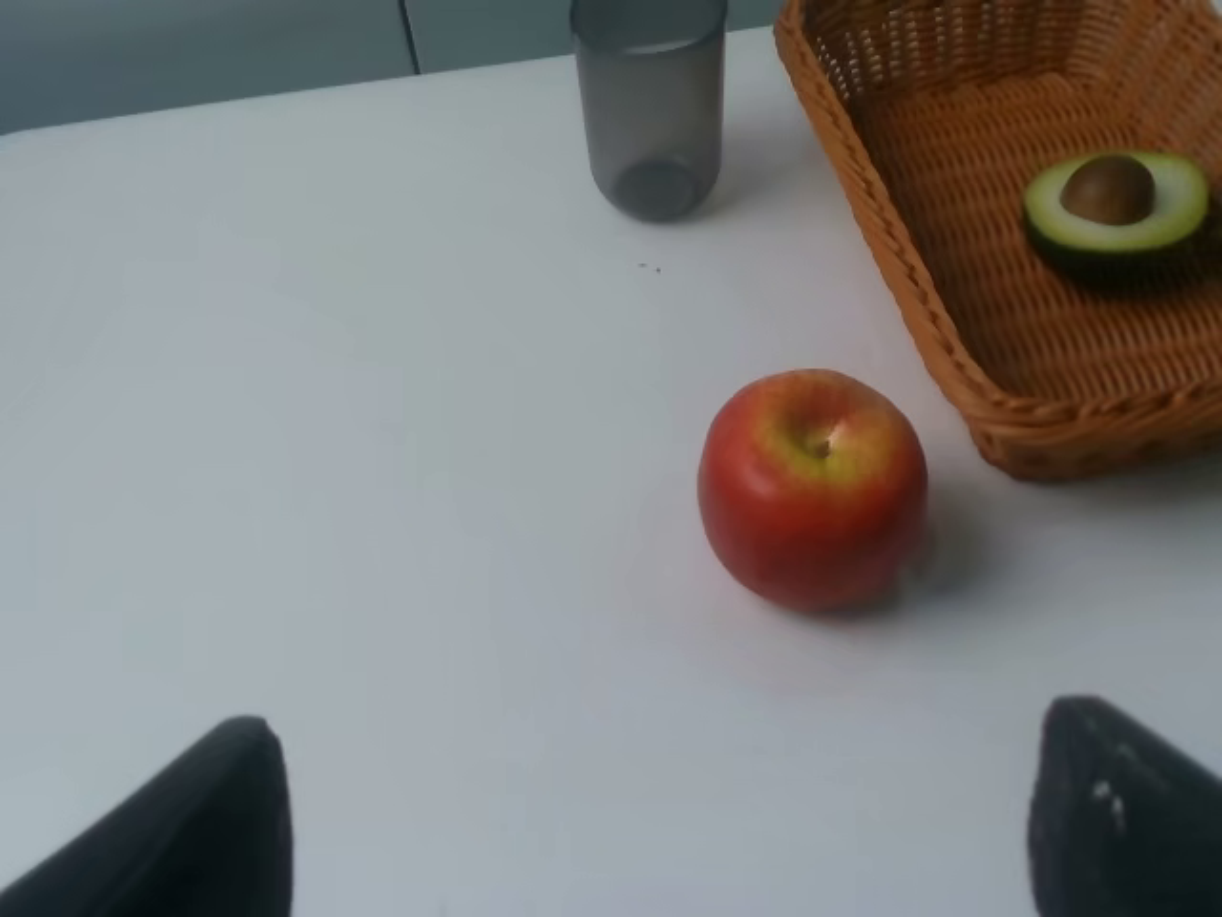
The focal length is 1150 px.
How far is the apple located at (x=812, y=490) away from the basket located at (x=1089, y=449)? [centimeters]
11.0 centimeters.
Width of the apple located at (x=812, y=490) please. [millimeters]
80 millimeters.
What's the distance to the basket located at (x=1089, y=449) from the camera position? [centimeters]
42.1 centimeters.
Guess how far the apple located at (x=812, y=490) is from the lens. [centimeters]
39.0 centimeters.
